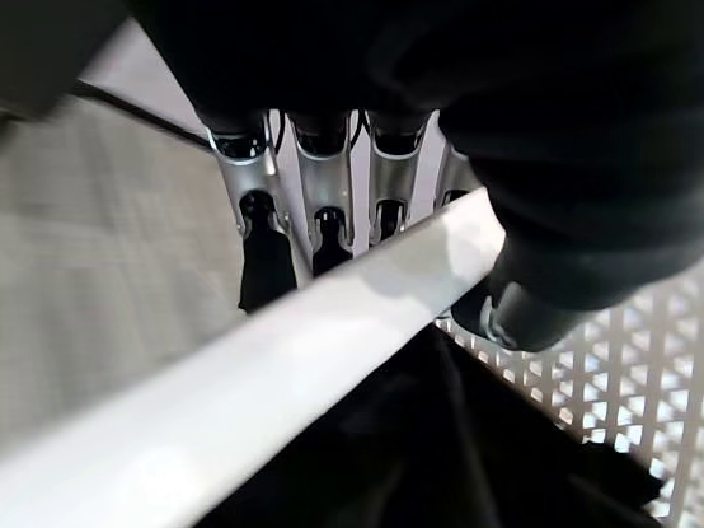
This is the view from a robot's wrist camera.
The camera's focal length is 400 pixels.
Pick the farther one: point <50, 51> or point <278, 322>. point <50, 51>
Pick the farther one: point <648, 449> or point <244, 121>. point <648, 449>
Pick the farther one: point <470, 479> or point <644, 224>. point <470, 479>
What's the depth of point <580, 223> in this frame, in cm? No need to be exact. 7
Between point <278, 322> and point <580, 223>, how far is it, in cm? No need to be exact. 7
